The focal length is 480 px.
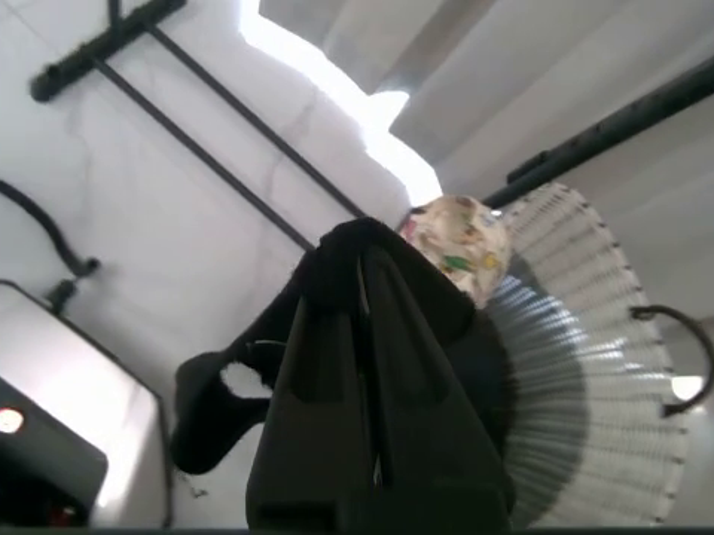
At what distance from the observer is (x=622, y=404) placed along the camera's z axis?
0.75 metres

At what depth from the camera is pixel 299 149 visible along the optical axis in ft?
3.52

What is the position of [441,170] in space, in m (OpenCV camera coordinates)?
(0.191, -0.226, 1.139)

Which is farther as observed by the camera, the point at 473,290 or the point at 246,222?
the point at 246,222

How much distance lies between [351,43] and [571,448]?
2.874ft

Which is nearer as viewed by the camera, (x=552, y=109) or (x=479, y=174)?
(x=552, y=109)

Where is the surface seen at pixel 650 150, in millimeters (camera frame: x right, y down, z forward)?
(504, -202, 881)

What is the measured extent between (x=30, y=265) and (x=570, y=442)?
0.95 metres

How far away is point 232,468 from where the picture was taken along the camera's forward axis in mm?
857

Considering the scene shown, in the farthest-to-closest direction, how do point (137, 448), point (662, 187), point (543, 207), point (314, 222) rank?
point (314, 222) → point (662, 187) → point (543, 207) → point (137, 448)

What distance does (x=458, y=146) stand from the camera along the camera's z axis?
1.07 m

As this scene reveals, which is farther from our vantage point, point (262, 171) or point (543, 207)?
point (262, 171)

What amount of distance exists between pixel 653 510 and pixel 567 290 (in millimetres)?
324

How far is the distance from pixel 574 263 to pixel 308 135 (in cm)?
61.6

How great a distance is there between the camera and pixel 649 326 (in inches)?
27.87

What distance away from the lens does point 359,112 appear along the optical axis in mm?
1153

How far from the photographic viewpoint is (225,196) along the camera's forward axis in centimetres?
97.6

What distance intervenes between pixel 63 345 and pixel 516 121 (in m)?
0.86

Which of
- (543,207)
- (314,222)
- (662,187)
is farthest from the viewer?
(314,222)

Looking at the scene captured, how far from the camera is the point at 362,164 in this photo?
113.4cm

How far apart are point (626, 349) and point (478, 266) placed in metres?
0.33

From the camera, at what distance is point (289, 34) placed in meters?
1.07

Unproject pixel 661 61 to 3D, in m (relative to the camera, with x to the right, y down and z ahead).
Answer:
(0.454, -0.309, 0.765)
